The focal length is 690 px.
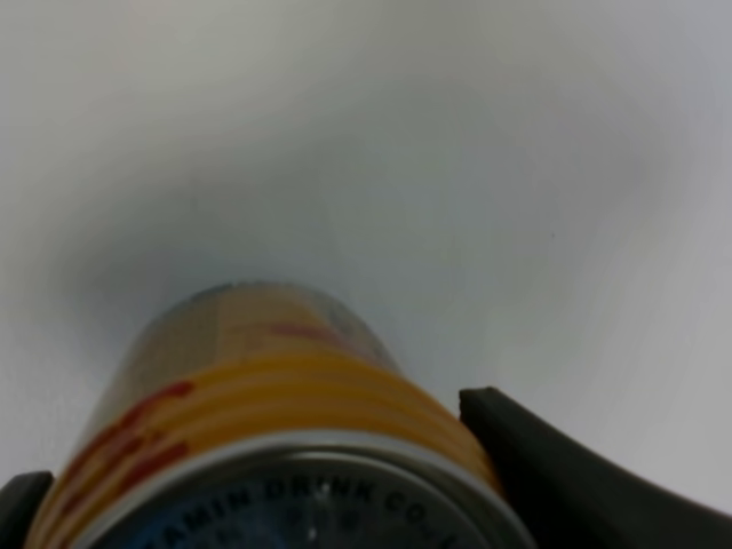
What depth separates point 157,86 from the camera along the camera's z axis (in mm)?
157

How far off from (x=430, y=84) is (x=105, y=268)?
3.39 inches

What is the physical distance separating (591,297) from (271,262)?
7.6 centimetres

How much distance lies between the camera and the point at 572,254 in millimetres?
164

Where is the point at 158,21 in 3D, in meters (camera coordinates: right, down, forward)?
(-0.046, -0.058, 0.158)

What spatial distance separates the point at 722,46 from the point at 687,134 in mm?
24

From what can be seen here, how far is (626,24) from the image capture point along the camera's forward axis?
0.549ft

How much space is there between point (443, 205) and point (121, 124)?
0.248 ft

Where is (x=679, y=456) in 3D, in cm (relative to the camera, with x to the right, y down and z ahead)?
(7.5, 4.2, 16.5)

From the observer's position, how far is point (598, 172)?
16.6cm

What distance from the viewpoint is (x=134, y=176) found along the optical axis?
0.16 metres

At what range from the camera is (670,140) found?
0.549 feet

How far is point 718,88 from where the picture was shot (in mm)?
169

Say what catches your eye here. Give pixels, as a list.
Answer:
- can (252, 379)

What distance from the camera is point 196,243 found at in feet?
0.53
